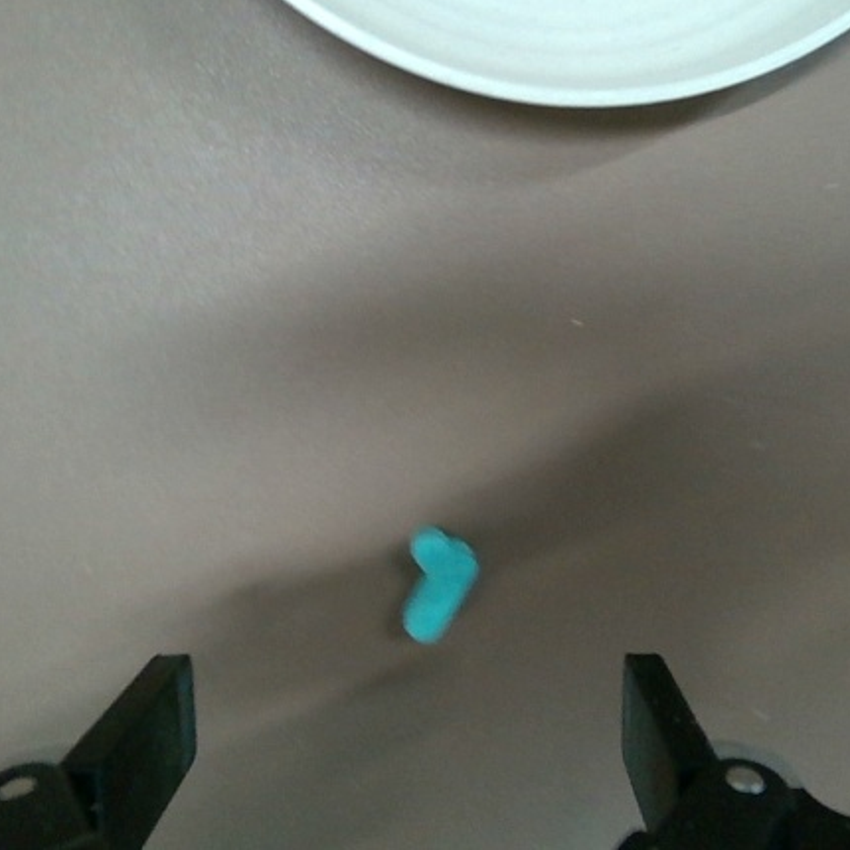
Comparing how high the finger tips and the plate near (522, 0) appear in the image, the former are lower.
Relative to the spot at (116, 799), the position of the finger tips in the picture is higher.
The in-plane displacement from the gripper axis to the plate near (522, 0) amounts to 0.02 meters to the right and 0.14 meters up.
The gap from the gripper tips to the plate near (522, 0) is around 0.15 meters.
